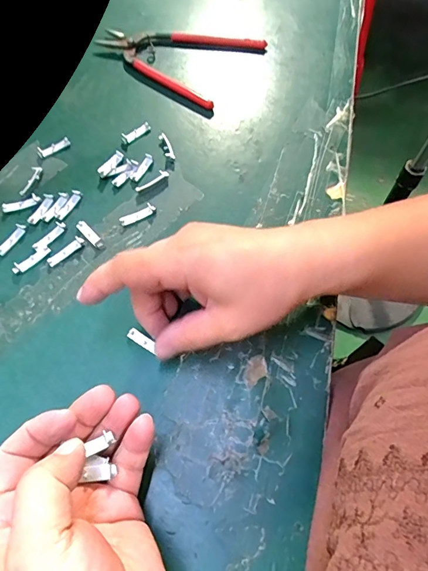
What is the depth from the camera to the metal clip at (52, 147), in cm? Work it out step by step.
Opposite edges: (38, 154), (70, 142)
Physical size parallel to the image plane ≈ 3.0 cm
Apparent size = √((70 - 38)² + (154 - 142)²) = 34 px
Focal length ≈ 420 px
Distance = focal length × physical size / apparent size = 420 × 3.0 / 34 = 37.1 cm
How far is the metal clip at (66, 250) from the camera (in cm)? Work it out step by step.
Opposite edges: (49, 266), (83, 238)
Physical size parallel to the image plane ≈ 3.3 cm
Apparent size = √((83 - 49)² + (266 - 238)²) = 44 px
Distance = focal length × physical size / apparent size = 420 × 3.3 / 44 = 31.5 cm
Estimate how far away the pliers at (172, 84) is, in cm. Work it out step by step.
Opposite edges: (105, 38), (264, 53)
Physical size parallel to the image plane ≈ 15.9 cm
Apparent size = √((264 - 105)² + (53 - 38)²) = 160 px
Distance = focal length × physical size / apparent size = 420 × 15.9 / 160 = 41.7 cm
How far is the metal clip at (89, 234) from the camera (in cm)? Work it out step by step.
Opposite edges: (77, 222), (102, 247)
Physical size parallel to the image plane ≈ 2.6 cm
Apparent size = √((102 - 77)² + (247 - 222)²) = 35 px
Distance = focal length × physical size / apparent size = 420 × 2.6 / 35 = 31.2 cm
